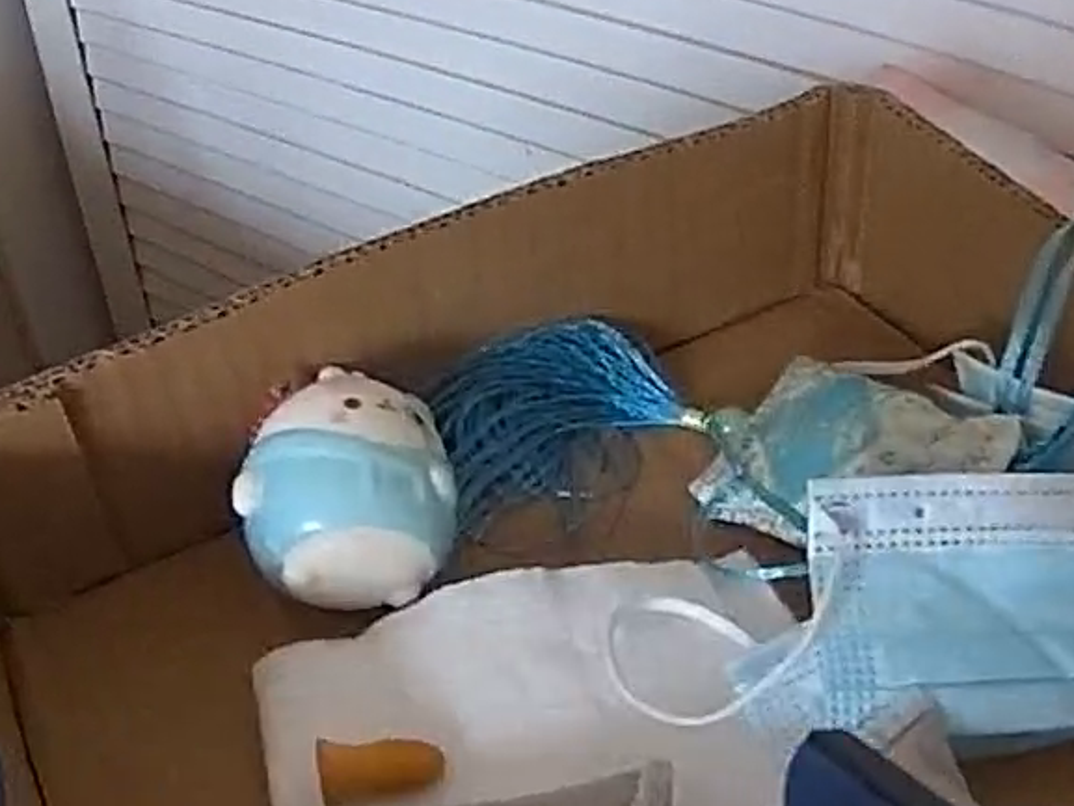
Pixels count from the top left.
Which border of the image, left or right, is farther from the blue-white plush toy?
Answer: right
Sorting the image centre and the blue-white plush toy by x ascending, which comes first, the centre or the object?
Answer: the object
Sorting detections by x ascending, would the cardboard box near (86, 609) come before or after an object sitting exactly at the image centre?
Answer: before
